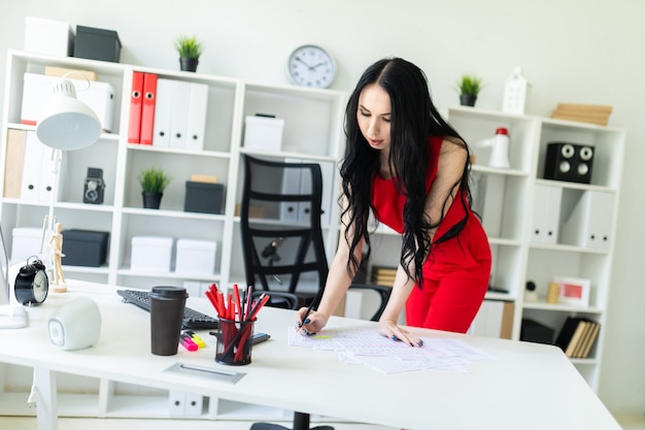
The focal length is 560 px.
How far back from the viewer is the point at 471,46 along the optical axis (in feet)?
11.4

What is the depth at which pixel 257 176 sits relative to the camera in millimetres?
2543

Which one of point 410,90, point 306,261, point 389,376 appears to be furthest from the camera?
point 306,261

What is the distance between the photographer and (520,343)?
1.61 m

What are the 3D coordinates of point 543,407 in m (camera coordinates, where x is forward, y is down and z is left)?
(1.10, 0.38, -0.44)

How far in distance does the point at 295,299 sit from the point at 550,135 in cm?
217

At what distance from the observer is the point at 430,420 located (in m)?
0.99

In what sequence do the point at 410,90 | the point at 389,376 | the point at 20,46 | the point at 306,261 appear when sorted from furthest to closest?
the point at 20,46, the point at 306,261, the point at 410,90, the point at 389,376

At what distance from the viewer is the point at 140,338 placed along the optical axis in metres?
1.30

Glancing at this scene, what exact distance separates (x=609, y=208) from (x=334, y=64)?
185 centimetres

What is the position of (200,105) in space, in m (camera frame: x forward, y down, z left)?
(2.96, -0.58, 0.65)

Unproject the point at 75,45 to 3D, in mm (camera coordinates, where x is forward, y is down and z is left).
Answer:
(2902, -880, 1285)

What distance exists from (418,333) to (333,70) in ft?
6.73

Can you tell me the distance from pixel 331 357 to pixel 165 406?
2.10 meters

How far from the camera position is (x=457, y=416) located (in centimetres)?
101

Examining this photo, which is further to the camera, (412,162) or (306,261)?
(306,261)

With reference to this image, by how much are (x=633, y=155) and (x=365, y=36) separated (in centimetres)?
190

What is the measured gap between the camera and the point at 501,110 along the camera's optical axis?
3.46 metres

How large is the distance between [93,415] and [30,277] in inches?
67.8

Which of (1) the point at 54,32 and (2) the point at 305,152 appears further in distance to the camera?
(2) the point at 305,152

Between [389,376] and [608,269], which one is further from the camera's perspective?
[608,269]

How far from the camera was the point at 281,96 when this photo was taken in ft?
10.9

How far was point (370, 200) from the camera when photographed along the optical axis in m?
1.82
